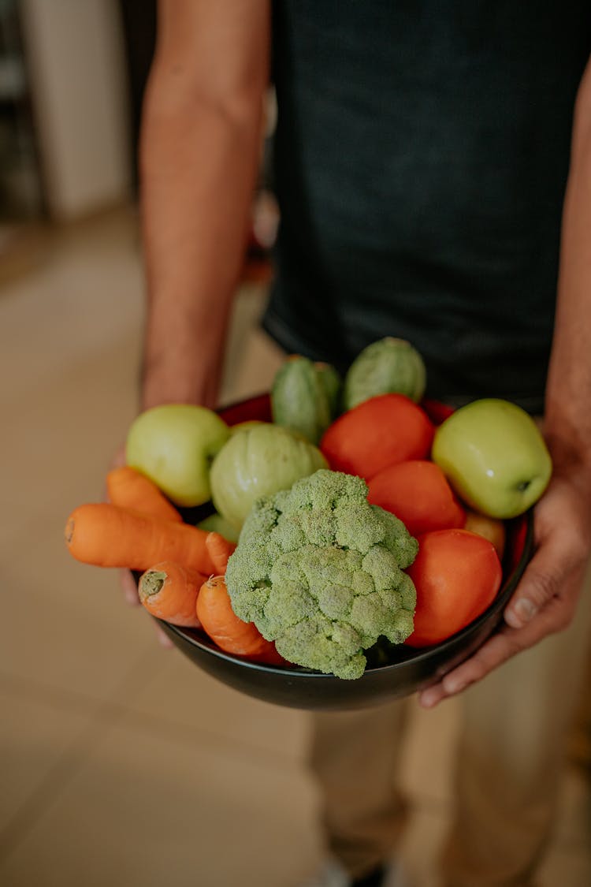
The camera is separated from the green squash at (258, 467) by 84 centimetres.
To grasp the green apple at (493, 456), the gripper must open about 8 centimetres.
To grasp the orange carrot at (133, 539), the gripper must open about 4 centimetres.
